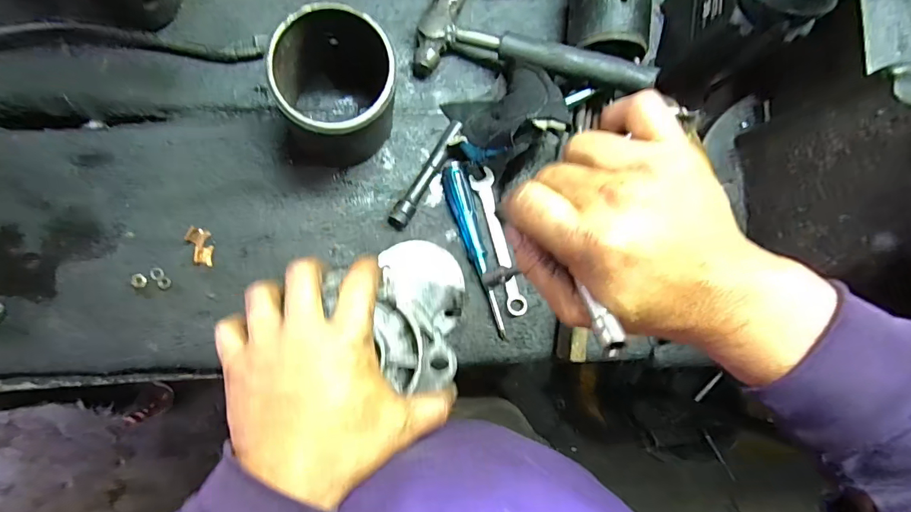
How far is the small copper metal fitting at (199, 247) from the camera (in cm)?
49.2
